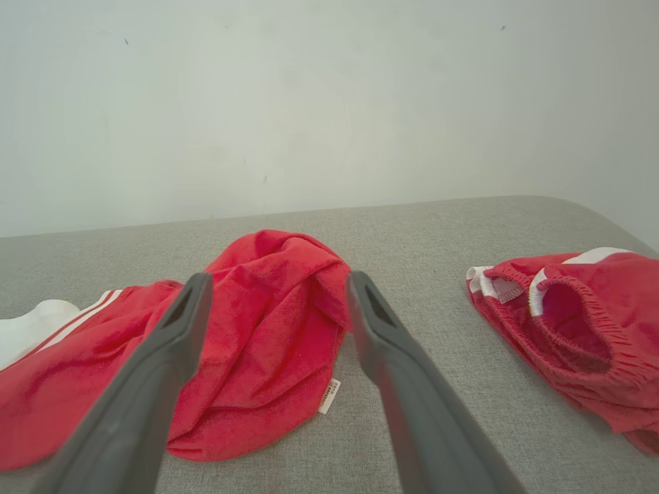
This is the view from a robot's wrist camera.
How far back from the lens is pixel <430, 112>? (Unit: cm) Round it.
Maybe 54 cm.
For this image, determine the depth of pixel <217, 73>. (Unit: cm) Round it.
Roughly 49 cm.
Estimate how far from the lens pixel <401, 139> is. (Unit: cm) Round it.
That's 56 cm.
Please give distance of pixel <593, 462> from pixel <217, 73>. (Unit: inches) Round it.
Approximately 23 in.
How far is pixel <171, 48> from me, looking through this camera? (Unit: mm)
Pixel <171, 48> sits about 472 mm away.
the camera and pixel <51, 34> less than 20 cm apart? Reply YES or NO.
NO
